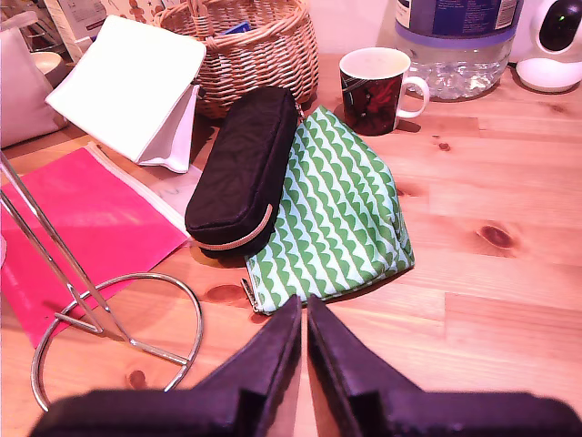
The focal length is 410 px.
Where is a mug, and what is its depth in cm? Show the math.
Location: (373, 86)
Edges: (381, 47), (389, 131)
Size in pixels = sqrt((389 - 381)^2 + (131 - 47)^2) = 84 px
Actual size ≈ 10.3 cm
Depth = focal length * actual size / size in pixels = 410 * 10.3 / 84 = 50.3 cm
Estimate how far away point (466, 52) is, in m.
0.501
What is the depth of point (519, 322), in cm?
32.1
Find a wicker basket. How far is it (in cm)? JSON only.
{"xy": [241, 46], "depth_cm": 47.6}
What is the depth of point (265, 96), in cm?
48.2
